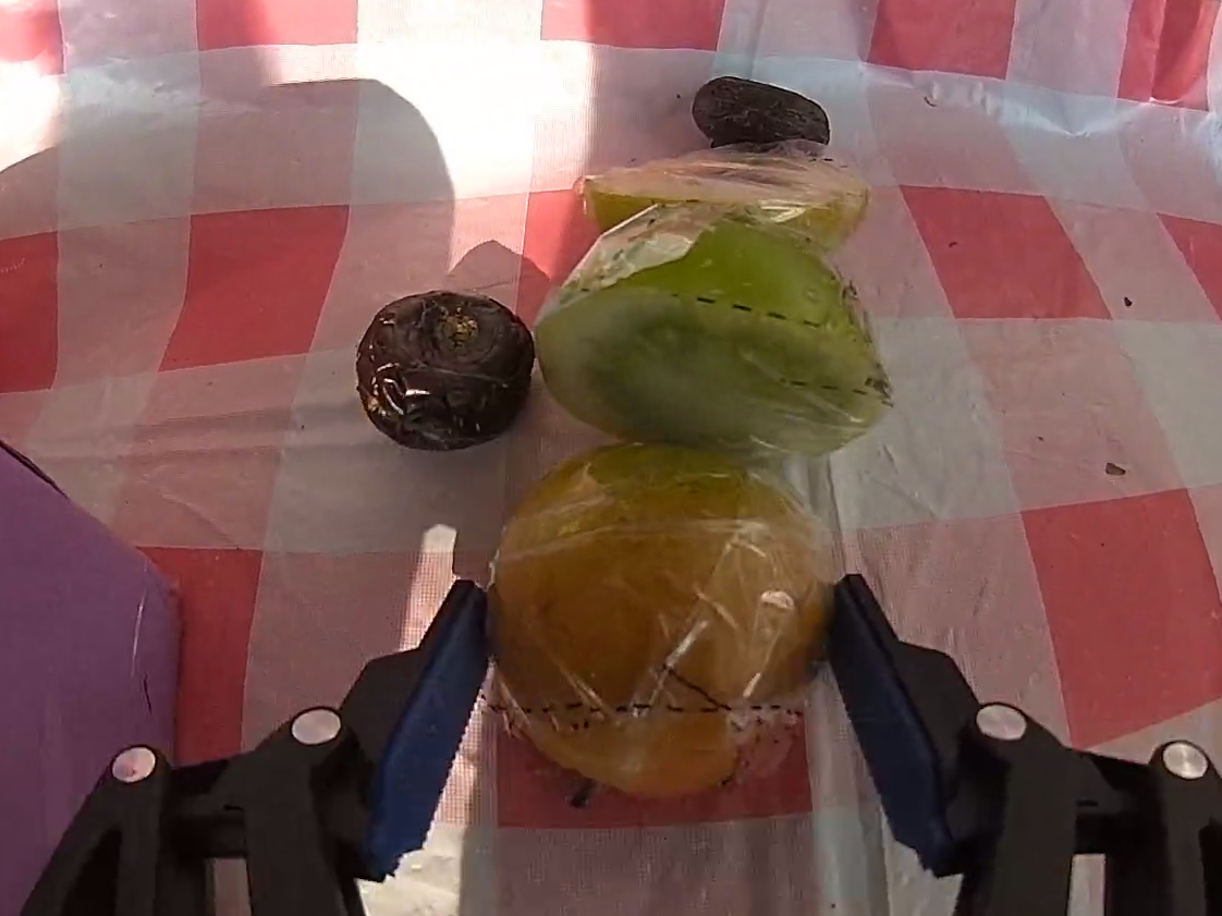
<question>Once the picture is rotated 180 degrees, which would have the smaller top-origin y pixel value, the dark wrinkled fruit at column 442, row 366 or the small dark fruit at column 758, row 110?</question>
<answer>The dark wrinkled fruit.</answer>
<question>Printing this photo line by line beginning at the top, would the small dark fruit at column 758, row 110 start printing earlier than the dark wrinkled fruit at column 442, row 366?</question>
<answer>Yes.</answer>
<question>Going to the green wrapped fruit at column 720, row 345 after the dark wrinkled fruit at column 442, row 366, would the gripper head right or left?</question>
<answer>Right.</answer>
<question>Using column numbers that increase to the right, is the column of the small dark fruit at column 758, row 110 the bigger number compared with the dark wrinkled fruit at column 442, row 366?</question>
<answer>Yes.</answer>
